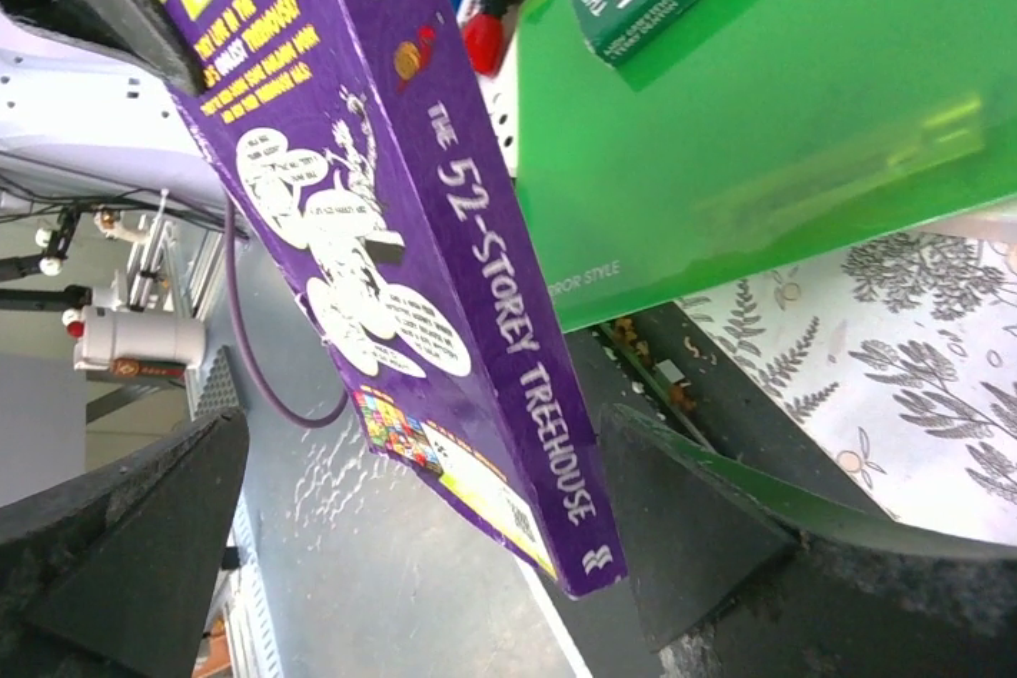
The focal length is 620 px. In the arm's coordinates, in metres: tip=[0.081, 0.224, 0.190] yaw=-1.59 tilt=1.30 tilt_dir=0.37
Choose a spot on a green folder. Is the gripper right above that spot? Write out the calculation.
Green folder: pixel (808, 123)
Where the gripper would land: (481, 422)
Error right in the image ≈ 0.033 m
Error up in the image ≈ 0.125 m
Image right, in the arm's axes = (cos(yaw), sin(yaw)) = (cos(-1.59), sin(-1.59)) = (-0.019, -1.000)
Image up, in the arm's axes = (-sin(yaw), cos(yaw)) = (1.000, -0.019)
Move = error right · image right + error up · image up = 0.033 · (-0.019, -1.000) + 0.125 · (1.000, -0.019) = (0.124, -0.035) m
Goal = tip + move = (0.081, 0.224) + (0.124, -0.035) = (0.205, 0.189) m
Length of the move = √(0.124² + (-0.035)²) = 0.129 m
Lined up (within 0.02 m)? 0.129 ≥ 0.02, so no
